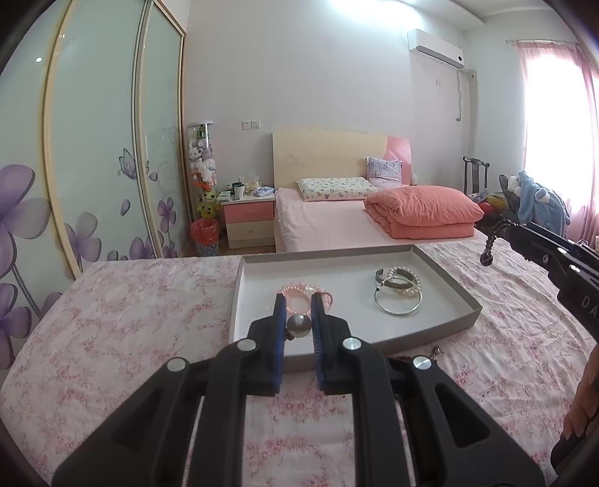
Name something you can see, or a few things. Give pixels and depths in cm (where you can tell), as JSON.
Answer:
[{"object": "small silvery round bead", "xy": [298, 325], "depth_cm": 11.3}, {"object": "pearl bracelet", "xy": [406, 279]}, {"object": "thin silver bangle", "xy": [398, 304]}, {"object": "grey tray", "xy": [442, 328], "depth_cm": 22.2}, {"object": "pink bead bracelet", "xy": [300, 300]}]

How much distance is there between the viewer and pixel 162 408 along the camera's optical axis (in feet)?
0.135

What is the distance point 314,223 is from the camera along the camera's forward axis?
1415 millimetres

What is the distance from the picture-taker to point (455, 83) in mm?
1908

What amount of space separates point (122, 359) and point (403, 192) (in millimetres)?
1496

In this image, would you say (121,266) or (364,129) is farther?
(364,129)

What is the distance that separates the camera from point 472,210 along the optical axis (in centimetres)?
113.7

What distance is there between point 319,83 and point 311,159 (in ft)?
2.630

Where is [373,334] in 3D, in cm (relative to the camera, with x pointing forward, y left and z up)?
(26.0, -9.3, -11.1)

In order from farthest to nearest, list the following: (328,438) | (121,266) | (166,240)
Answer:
1. (166,240)
2. (121,266)
3. (328,438)

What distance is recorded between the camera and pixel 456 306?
11.09 inches

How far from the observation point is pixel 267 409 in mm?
174

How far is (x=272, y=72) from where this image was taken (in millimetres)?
1735

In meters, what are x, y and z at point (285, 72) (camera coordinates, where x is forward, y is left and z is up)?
(1.752, 0.123, 1.649)

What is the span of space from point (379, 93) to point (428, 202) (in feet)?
5.134

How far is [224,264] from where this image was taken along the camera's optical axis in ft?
1.368

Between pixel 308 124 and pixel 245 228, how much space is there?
1162 mm

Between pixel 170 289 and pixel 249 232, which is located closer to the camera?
pixel 170 289
